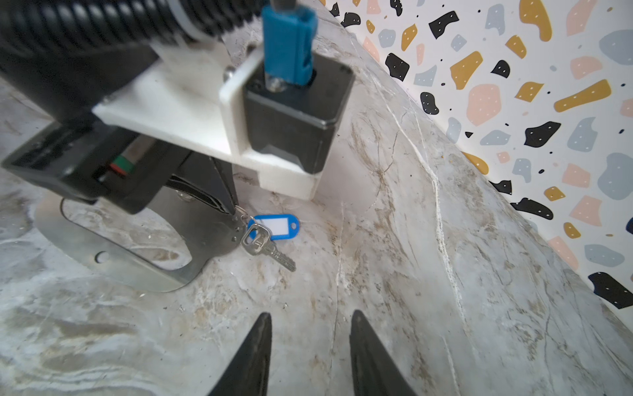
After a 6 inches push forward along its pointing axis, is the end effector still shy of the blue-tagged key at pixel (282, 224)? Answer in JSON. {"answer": false}
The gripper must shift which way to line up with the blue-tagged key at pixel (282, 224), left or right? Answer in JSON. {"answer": "left"}
